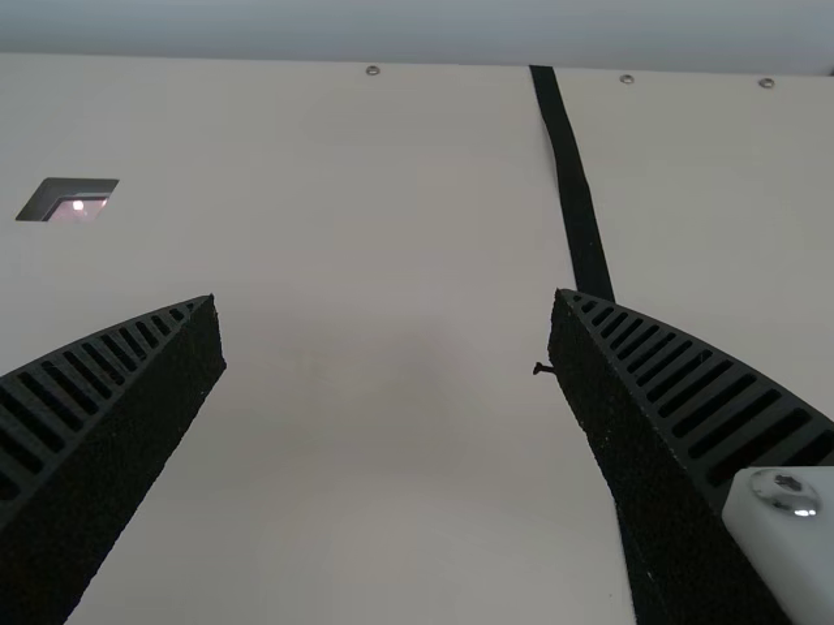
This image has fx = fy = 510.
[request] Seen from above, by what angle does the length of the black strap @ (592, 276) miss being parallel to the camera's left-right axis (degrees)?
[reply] 88 deg
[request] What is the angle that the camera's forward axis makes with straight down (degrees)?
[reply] 37 deg
